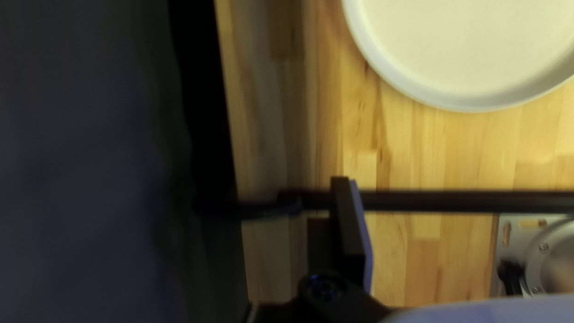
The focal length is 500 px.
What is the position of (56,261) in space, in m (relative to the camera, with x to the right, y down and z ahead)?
(-0.190, 0.083, 0.405)

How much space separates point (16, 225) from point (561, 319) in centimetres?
37.5

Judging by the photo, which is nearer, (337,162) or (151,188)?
(337,162)

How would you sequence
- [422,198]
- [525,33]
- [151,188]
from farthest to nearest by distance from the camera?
[151,188] > [422,198] > [525,33]

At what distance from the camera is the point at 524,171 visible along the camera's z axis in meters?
0.504

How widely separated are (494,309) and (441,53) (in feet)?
1.418

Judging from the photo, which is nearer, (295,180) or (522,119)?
(522,119)

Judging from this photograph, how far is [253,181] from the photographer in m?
0.547

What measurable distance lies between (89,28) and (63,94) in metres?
0.076

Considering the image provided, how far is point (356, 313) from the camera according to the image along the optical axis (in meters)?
0.095

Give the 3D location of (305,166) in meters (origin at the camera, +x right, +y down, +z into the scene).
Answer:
(0.020, 0.006, 0.533)

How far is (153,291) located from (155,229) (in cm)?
7.4

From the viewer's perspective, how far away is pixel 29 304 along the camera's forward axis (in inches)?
14.66

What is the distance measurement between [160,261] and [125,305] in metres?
0.089

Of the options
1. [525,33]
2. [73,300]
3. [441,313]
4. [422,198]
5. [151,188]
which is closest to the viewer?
[441,313]

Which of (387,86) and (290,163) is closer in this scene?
(387,86)

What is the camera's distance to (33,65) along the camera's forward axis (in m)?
0.386

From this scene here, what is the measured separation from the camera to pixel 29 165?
1.241 feet

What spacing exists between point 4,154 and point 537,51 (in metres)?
0.453

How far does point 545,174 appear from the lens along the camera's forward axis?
1.646ft

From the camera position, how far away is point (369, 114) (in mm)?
505

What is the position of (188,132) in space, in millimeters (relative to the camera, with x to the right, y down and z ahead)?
(-134, -39, 681)

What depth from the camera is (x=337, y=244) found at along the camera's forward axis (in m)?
0.119
